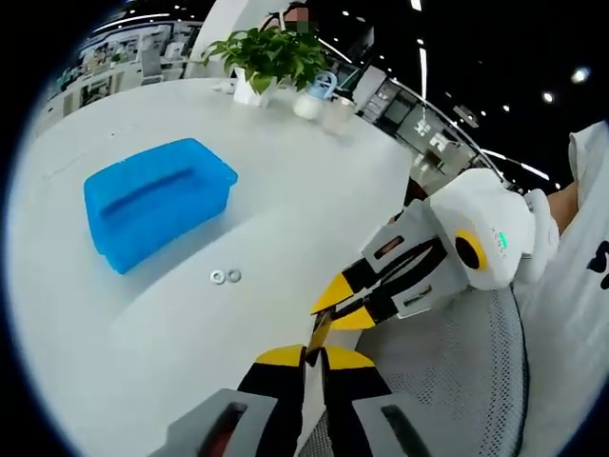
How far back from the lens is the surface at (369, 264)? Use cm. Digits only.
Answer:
15.9
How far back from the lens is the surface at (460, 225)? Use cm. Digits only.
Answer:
9.2
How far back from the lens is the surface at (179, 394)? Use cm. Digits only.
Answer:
10.3
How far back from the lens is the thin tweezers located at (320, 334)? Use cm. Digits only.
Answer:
13.2
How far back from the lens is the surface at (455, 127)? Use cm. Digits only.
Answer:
341.2
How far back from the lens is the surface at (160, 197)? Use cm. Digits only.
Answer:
19.6
